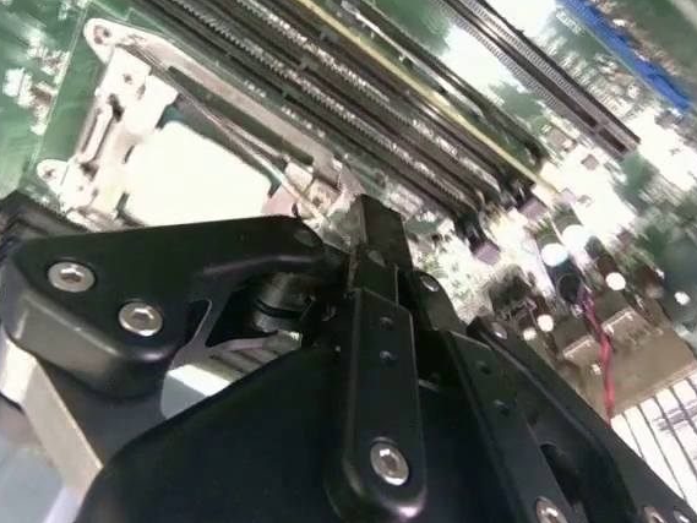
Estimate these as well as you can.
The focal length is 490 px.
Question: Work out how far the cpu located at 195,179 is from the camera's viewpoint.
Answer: approximately 0.162 meters

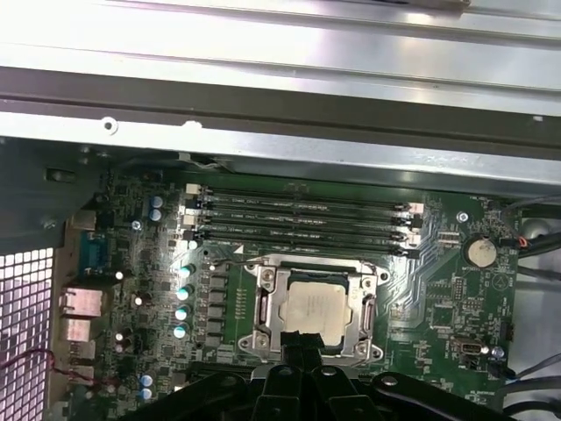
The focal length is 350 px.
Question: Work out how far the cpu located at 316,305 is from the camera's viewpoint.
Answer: approximately 0.242 meters

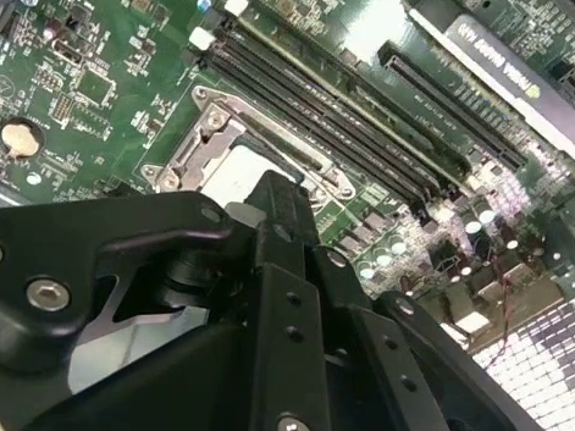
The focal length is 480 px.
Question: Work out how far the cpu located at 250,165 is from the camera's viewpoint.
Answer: approximately 0.256 meters

